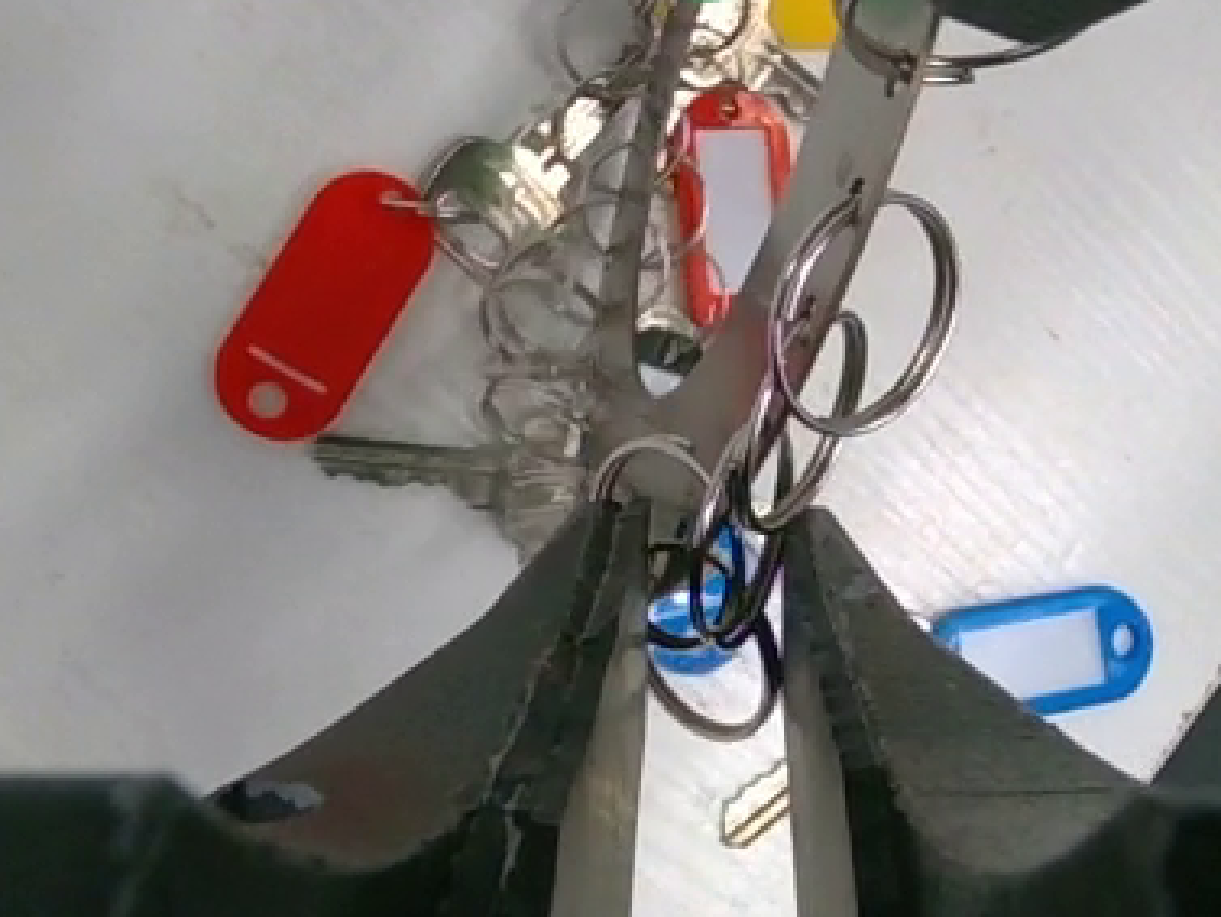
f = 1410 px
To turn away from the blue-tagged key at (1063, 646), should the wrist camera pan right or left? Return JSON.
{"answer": "left"}
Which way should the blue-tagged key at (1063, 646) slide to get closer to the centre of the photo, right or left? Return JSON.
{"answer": "left"}
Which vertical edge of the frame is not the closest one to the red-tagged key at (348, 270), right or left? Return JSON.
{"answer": "right"}
